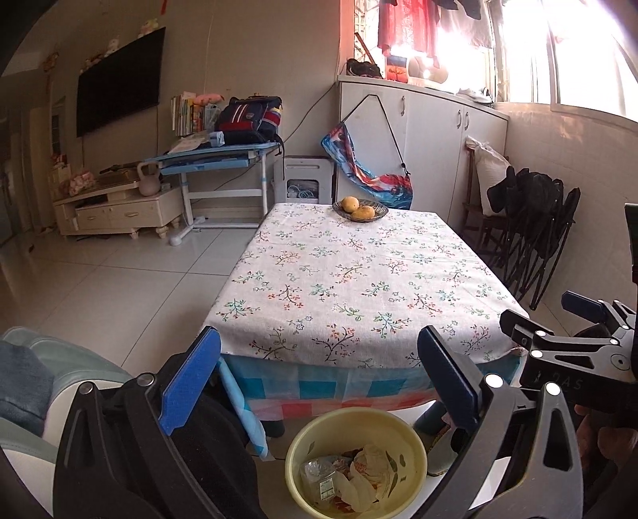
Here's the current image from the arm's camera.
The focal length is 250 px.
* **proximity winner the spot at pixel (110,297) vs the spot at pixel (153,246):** spot at pixel (110,297)
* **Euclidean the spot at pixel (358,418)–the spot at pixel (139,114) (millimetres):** 2318
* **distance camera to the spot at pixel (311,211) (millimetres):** 660
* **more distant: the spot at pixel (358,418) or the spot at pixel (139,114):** spot at pixel (139,114)
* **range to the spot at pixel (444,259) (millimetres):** 456
